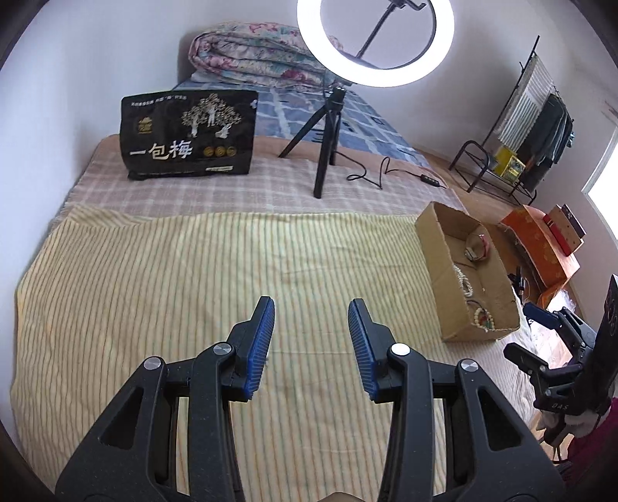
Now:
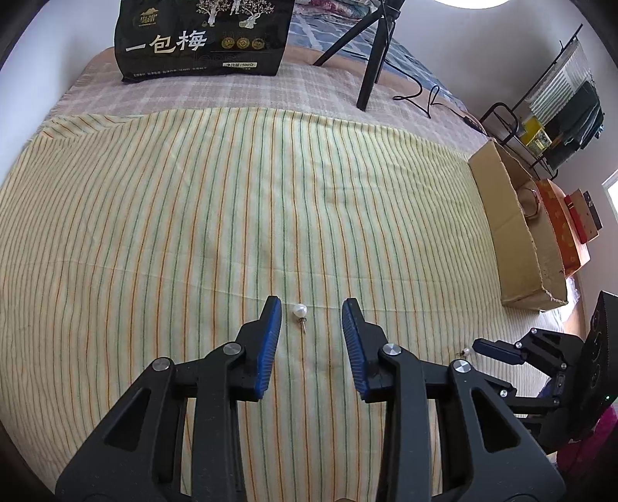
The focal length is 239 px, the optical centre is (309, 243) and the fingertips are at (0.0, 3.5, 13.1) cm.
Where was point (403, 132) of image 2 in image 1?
[348, 214]
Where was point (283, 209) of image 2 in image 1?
[253, 291]
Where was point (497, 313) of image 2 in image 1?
[436, 349]
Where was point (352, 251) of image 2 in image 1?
[299, 317]
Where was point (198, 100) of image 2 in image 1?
[191, 205]
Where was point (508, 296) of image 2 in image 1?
[446, 334]
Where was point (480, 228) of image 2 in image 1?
[418, 282]
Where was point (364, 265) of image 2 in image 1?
[308, 325]
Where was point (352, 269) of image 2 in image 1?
[300, 328]
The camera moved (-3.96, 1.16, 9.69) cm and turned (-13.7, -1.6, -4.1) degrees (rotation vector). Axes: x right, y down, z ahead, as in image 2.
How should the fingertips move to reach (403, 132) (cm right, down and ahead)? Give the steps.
In image 1: (348, 214)
Lens distortion: too large to triangulate
Depth by eye: about 27.1 cm
Right of the camera: about 12.2 cm
Down from the camera: about -14.6 cm
From the fingertips = (right, down, depth) - fingertips = (12.2, -14.6, 27.1) - (0.0, 3.5, 13.1) = (12.2, -18.1, 14.0) cm
Between the fingers? no
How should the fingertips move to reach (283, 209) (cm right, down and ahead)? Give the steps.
In image 1: (253, 291)
Lens distortion: too large to triangulate
Depth by eye: about 17.6 cm
Right of the camera = (x - centre x) * depth / focal length = (283 - 309) * 17.6 / 239 = -1.9 cm
Down from the camera = (y - centre y) * depth / focal length = (209 - 243) * 17.6 / 239 = -2.5 cm
From the fingertips = (right, down, depth) - fingertips = (-1.9, -2.5, 17.6) - (0.0, 3.5, 13.1) = (-1.9, -6.0, 4.5) cm
Between the fingers? no
